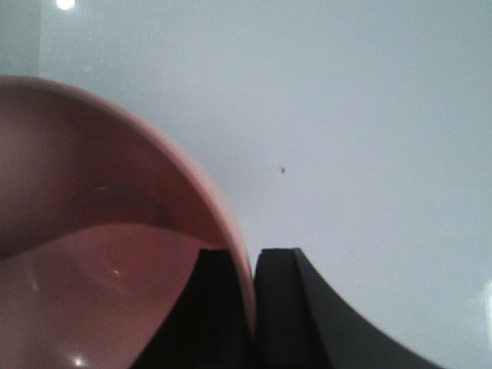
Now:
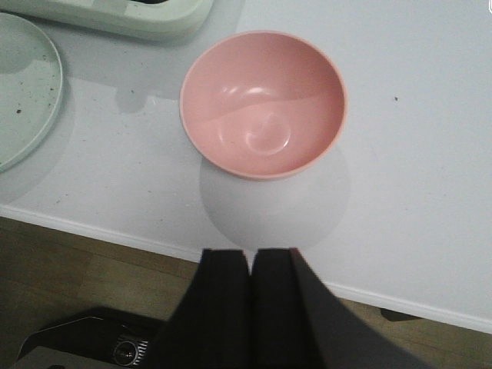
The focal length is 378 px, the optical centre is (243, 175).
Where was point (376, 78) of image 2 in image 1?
[249, 141]
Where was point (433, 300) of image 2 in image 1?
out of view
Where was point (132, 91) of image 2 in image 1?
out of view
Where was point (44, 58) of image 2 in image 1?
out of view
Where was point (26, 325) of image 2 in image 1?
out of view
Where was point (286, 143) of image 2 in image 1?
hidden
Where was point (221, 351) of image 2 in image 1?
on the gripper
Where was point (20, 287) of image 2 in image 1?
out of view
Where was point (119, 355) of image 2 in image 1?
out of view
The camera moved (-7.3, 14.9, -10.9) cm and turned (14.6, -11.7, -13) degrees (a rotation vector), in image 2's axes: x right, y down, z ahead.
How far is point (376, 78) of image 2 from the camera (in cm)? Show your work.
In image 1: (249, 141)
Lens distortion: small
Corrected for the turn = (249, 141) rotated by (-14.6, 11.7, 13) degrees = (324, 249)
Disparity in y = 249 - 78 = 171 px
Pixels from centre = 249 - 175 = 74 px
Depth = (focal length × move down - pixels from centre × move ahead) / disparity = (378 × 14.9 - 74 × (-10.9)) / 171 = (5632.2 - (-806.6)) / 171 = 6438.8 / 171 = 37.7 cm
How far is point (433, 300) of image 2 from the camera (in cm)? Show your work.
In image 1: out of view, so can't triangulate
Estimated depth ≈ 30.8 cm
